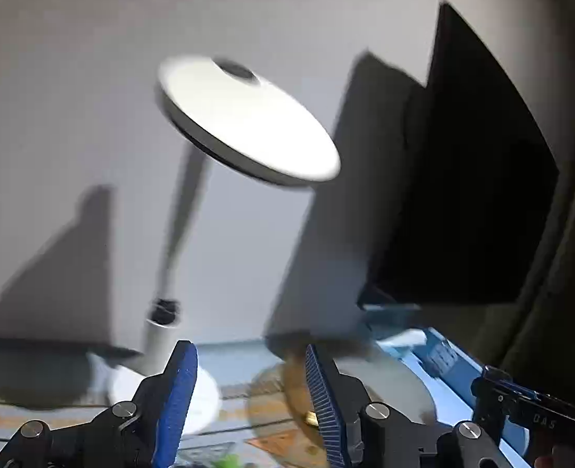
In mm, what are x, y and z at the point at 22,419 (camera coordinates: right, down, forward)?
(-319, 221, 237)

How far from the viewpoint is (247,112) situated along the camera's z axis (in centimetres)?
22.2

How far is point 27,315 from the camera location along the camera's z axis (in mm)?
334

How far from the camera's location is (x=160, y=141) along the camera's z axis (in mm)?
362

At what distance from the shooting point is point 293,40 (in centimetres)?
39.2

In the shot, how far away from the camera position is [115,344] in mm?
423

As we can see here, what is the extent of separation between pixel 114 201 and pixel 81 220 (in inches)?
1.97

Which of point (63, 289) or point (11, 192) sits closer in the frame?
point (11, 192)

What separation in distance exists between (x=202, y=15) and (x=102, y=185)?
248mm

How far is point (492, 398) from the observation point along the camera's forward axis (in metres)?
0.208

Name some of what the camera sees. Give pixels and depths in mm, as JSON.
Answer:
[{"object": "basket", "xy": [382, 382], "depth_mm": 533}]

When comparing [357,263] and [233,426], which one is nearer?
[233,426]

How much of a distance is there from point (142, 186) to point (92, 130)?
0.099 metres

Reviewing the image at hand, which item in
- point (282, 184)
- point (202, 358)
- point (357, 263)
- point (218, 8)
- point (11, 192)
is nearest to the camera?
point (282, 184)

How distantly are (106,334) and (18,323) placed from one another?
14.5 centimetres

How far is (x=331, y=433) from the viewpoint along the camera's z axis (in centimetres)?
7.7

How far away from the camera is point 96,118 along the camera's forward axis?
0.311 meters

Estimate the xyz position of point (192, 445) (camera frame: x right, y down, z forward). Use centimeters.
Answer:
(-11.2, 26.2, 32.2)
